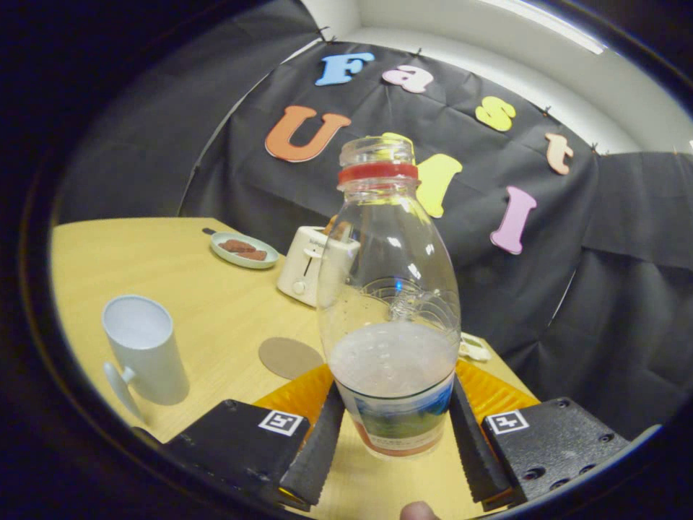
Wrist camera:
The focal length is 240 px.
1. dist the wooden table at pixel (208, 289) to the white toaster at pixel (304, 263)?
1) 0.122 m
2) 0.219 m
2
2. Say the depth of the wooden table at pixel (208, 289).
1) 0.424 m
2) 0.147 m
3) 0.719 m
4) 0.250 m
1
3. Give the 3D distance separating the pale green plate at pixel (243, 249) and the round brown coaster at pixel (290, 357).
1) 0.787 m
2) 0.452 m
2
